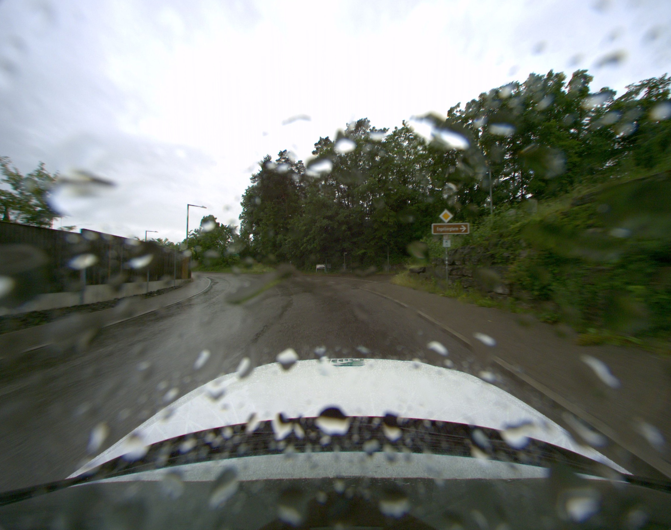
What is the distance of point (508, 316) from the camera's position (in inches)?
245

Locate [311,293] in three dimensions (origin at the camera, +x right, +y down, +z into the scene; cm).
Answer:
(-149, 152, 1287)

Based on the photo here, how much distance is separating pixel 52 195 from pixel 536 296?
13655mm

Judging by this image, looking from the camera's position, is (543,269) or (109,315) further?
(109,315)

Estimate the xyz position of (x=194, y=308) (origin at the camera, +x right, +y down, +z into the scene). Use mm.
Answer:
(-5225, 1592, 9003)

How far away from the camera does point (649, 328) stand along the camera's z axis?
3.86m

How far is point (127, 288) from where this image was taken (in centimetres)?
1127

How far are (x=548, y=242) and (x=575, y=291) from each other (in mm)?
1361

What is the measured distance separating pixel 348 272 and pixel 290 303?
20733mm

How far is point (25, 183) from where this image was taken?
8.07 metres

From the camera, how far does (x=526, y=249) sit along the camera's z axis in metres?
6.88

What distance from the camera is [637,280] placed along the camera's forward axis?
4.16m

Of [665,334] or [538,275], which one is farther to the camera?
[538,275]

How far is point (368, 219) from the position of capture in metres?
30.6

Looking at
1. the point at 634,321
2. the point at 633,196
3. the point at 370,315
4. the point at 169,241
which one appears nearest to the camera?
the point at 634,321

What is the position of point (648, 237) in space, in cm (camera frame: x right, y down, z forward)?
(521, -43, 423)

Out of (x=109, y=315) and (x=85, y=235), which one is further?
(x=85, y=235)

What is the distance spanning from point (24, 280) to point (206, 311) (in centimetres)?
493

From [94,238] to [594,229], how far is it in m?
14.9

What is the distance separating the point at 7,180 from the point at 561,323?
15.3 metres

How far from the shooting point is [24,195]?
7.87 meters

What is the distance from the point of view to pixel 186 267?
63.8ft

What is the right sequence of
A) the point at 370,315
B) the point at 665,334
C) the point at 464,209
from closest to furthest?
1. the point at 665,334
2. the point at 370,315
3. the point at 464,209
